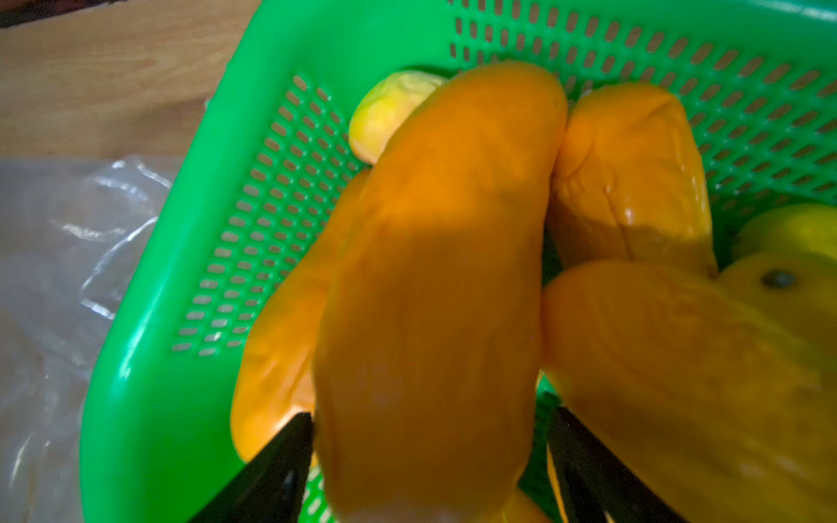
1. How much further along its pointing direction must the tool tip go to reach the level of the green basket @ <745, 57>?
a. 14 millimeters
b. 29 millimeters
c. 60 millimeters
c. 60 millimeters
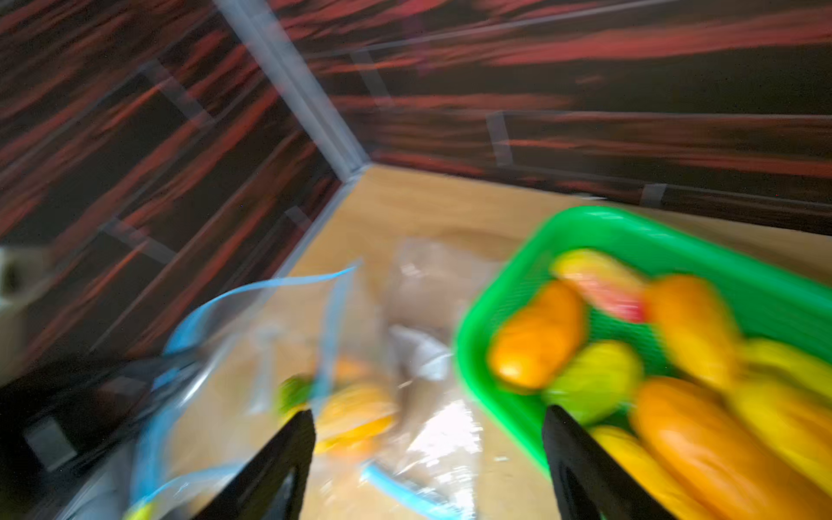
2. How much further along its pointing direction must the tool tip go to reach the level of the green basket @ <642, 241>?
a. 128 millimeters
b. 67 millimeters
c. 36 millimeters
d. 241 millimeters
d. 241 millimeters
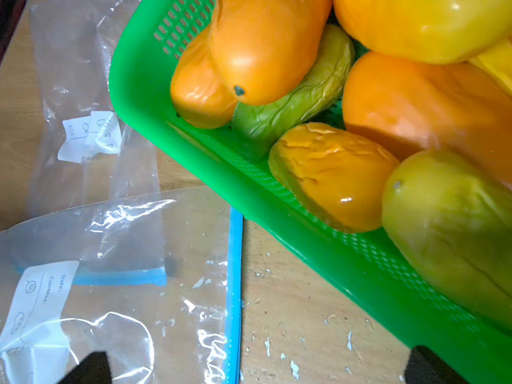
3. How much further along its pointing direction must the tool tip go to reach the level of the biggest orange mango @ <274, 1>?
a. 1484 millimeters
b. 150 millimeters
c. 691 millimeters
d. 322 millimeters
b. 150 millimeters
